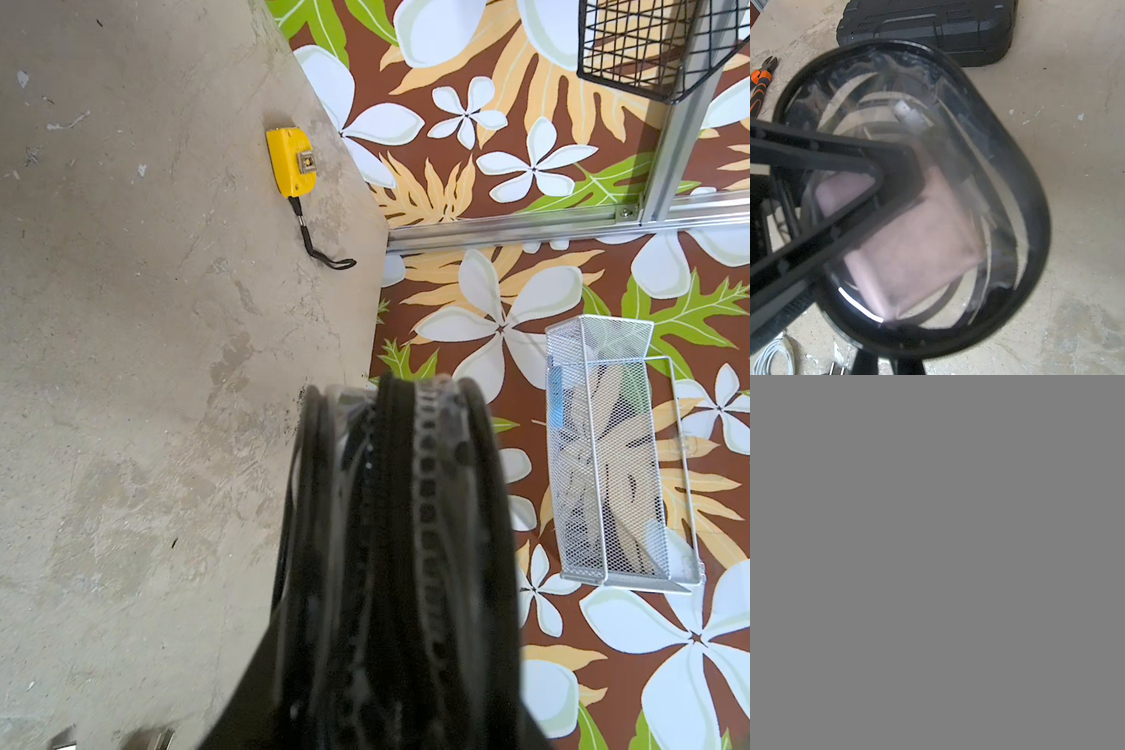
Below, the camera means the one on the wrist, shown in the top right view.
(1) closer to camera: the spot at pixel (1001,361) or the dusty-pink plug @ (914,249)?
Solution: The dusty-pink plug @ (914,249).
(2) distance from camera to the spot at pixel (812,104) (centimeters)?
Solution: 9.4 cm.
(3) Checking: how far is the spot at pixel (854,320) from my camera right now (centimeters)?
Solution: 7.6 cm.
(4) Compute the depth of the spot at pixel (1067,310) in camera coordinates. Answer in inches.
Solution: 11.2 in.
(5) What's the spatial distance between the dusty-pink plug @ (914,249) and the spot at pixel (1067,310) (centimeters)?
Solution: 24.7 cm.
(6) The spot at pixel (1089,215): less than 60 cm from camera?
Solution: Yep.
